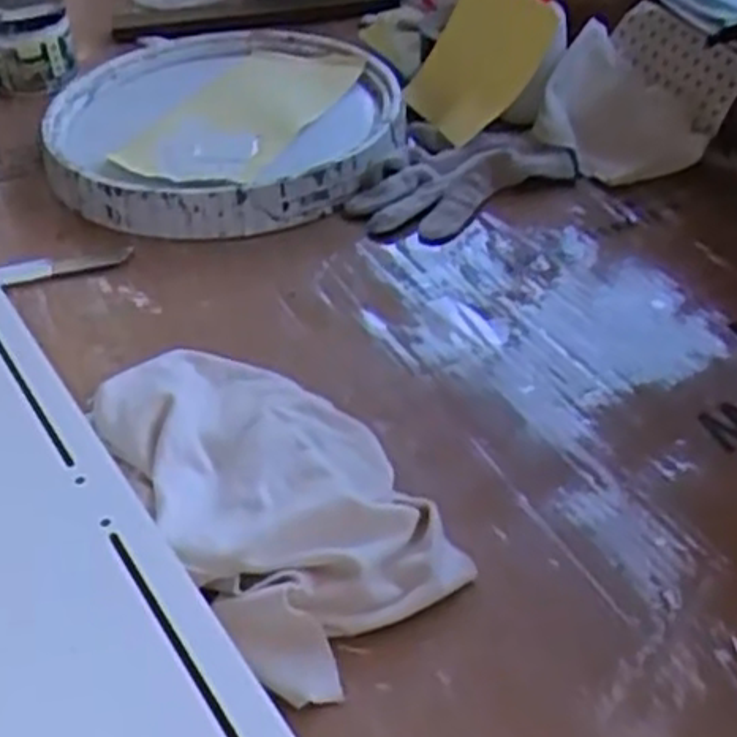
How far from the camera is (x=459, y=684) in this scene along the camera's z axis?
434 millimetres

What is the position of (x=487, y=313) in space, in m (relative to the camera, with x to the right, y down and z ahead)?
(0.075, -0.034, 0.628)

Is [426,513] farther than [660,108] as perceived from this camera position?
No

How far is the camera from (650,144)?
72.4 centimetres

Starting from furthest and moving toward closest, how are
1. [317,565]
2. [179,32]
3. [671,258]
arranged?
[179,32] > [671,258] > [317,565]

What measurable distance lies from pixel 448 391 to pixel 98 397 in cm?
20.3

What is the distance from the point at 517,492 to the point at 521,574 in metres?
0.050

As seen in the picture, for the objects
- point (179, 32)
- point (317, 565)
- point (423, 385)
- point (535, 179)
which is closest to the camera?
point (317, 565)

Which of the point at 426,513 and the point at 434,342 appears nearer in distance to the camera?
the point at 426,513

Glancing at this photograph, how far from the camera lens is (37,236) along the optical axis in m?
0.746

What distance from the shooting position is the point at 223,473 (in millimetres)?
515

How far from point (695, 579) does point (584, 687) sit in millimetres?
81

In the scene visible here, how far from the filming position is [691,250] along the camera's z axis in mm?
668

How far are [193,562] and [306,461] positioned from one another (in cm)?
8.2

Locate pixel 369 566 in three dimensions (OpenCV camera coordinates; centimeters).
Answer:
(0.0, 9.1, 45.7)

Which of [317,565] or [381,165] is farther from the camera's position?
[381,165]

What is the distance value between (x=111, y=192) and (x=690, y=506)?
0.459m

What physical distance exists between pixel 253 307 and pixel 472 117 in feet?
0.802

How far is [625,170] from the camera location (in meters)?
0.729

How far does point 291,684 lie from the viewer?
43.0 cm

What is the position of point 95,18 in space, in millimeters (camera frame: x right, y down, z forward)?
(-282, -362, 1021)

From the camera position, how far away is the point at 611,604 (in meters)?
0.459

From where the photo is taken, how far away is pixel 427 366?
0.603 metres
